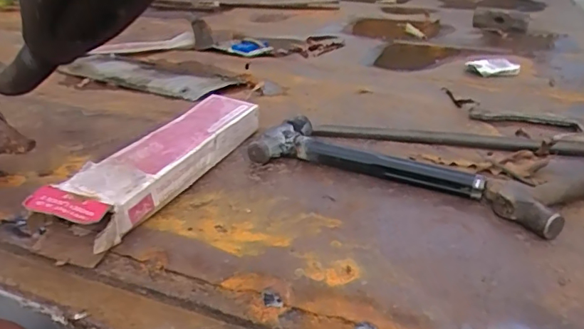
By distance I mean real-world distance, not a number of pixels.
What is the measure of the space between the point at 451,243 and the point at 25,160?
0.511 metres

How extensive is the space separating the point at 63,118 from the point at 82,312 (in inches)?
17.29

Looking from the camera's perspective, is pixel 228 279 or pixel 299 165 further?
pixel 299 165

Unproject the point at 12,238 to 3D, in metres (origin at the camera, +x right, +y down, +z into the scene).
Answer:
(-0.275, 0.073, 0.471)

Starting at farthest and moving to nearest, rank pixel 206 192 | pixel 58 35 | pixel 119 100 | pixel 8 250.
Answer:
1. pixel 119 100
2. pixel 206 192
3. pixel 8 250
4. pixel 58 35

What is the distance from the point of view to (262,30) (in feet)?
5.721

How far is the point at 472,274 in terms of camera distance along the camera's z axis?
400mm

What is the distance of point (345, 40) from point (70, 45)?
1.061 m

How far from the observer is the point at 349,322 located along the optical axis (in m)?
0.361

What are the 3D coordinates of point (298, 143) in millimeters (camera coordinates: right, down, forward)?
(8, -27, 606)

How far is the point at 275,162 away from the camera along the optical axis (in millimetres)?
610

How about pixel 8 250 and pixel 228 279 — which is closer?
pixel 228 279

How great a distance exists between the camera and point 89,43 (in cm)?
38.8

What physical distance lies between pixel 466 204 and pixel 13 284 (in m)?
0.450

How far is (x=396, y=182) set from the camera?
55.6cm

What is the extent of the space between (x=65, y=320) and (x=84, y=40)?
0.228 meters

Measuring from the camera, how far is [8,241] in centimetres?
47.0

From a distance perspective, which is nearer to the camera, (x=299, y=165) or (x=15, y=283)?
(x=15, y=283)

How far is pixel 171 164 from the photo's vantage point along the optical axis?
511mm

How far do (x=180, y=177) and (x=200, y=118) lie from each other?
13.0 centimetres

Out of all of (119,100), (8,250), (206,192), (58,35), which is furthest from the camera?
(119,100)

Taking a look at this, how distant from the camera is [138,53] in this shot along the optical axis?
1199 millimetres

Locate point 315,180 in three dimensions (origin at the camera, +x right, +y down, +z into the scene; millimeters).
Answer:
(27, 19, 567)
